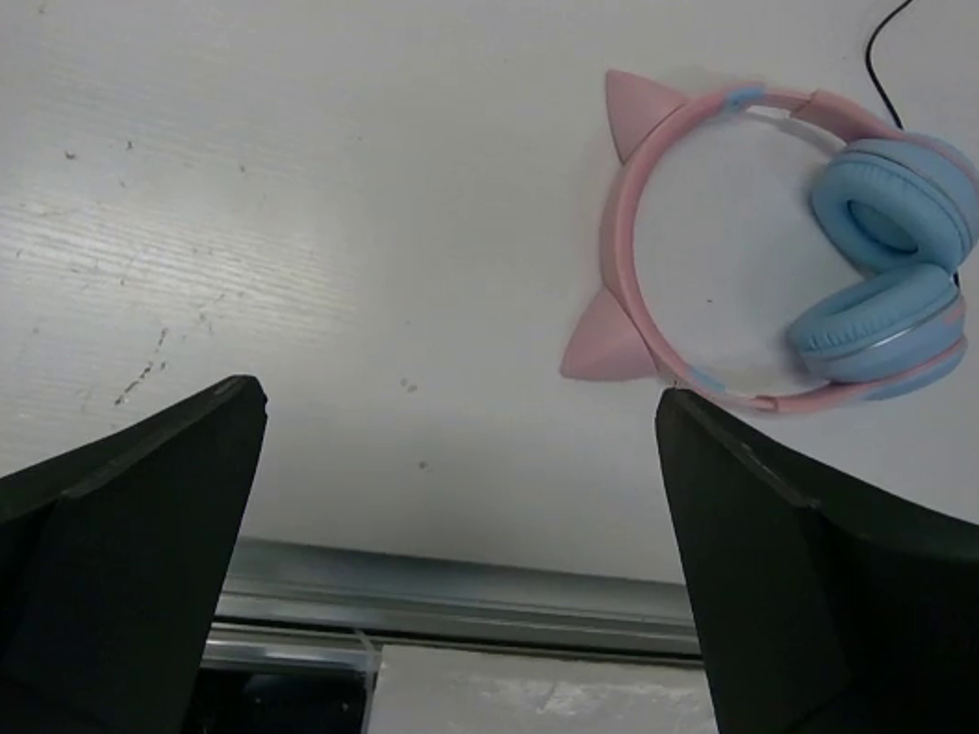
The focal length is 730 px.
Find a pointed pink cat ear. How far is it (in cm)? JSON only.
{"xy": [640, 104], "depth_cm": 40.7}
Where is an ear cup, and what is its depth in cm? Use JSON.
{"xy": [896, 206], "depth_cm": 36.9}
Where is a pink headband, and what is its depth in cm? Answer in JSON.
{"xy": [620, 345], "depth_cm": 39.3}
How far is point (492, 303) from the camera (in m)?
0.379
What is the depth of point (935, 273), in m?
0.371
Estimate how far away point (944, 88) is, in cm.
46.3
